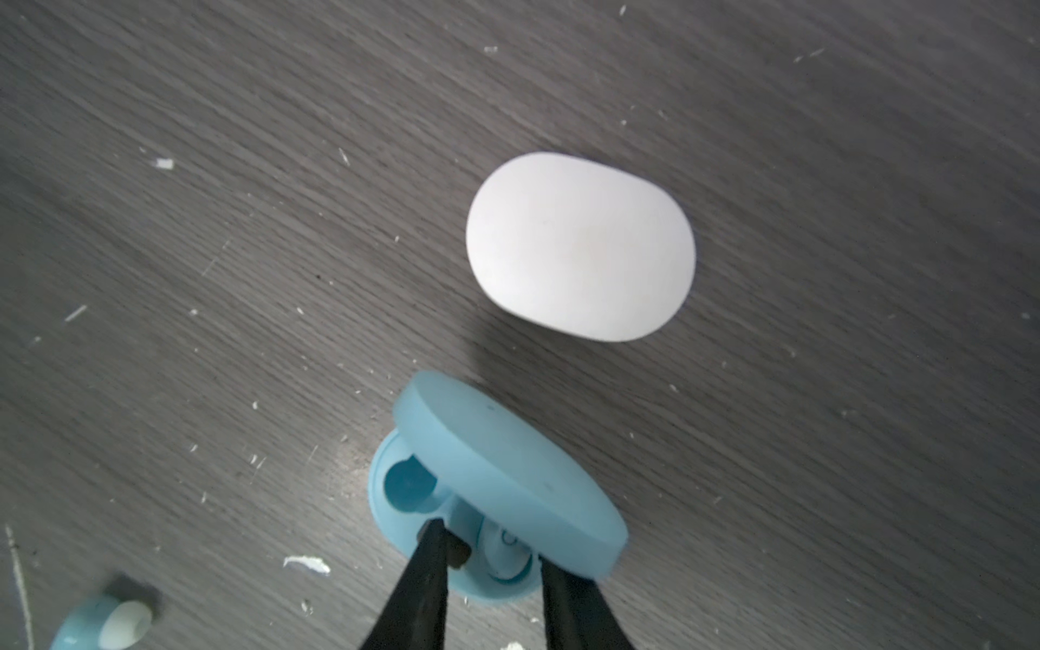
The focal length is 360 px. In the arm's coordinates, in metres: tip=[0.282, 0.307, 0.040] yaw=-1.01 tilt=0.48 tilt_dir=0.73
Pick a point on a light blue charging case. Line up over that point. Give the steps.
Light blue charging case: at (463, 466)
Where the gripper would land: (494, 531)
Error right in the picture ≈ -0.003 m
Error up in the picture ≈ 0.028 m
Picture right, in the arm's axes = (cos(yaw), sin(yaw)) = (cos(-1.01), sin(-1.01)) = (0.532, -0.847)
Picture up, in the arm's axes = (-sin(yaw), cos(yaw)) = (0.847, 0.532)
Move = error right × picture right + error up × picture up = -0.003 × (0.532, -0.847) + 0.028 × (0.847, 0.532) = (0.022, 0.017) m
New position = tip + move = (0.282, 0.307) + (0.022, 0.017) = (0.304, 0.324) m
Distance to move = √(0.022² + 0.017²) = 0.028 m
Lined up before the move (within 0.02 m)? 0.028 ≥ 0.02, so no
